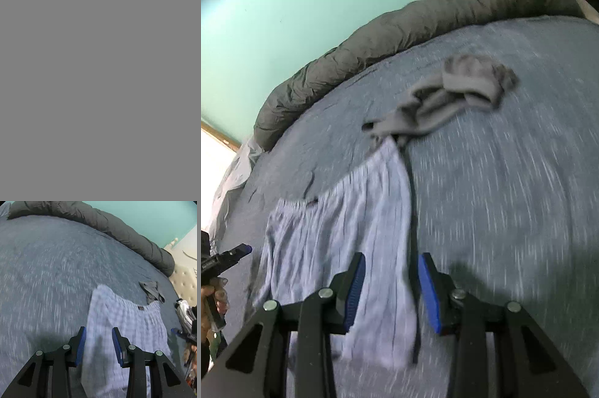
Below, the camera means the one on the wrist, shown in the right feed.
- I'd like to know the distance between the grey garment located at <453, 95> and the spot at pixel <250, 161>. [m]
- Close to 1.262 m.
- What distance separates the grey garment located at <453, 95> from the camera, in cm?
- Maybe 20.0 cm.
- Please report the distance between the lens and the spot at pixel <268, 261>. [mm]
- The depth is 259 mm.
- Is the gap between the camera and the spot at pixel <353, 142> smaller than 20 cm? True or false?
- False.
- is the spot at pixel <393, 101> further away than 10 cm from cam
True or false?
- True.
